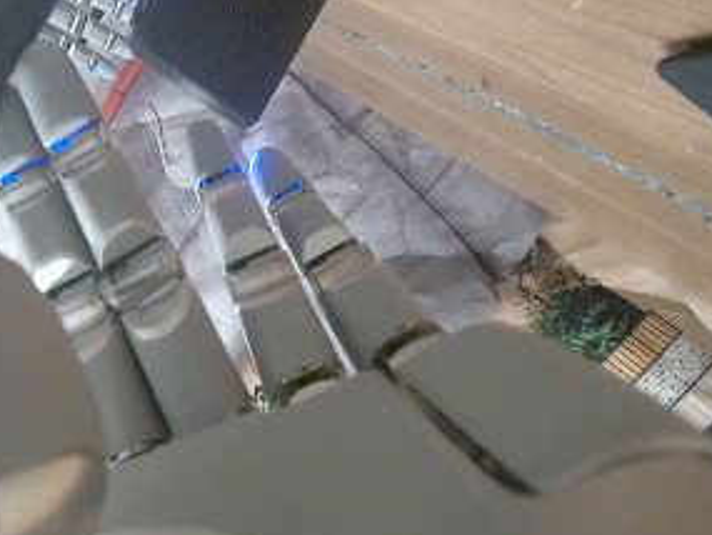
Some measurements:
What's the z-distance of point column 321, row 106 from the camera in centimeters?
About 74.2 centimetres.
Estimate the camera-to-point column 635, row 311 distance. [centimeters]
The depth is 60.9 centimetres.
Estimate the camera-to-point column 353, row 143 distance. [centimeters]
72.2 centimetres or so.
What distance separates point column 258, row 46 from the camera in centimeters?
Approximately 27.2 centimetres.
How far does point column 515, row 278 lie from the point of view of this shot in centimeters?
It's about 64.1 centimetres away.
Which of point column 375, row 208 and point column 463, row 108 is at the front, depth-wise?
The closer one is point column 463, row 108.
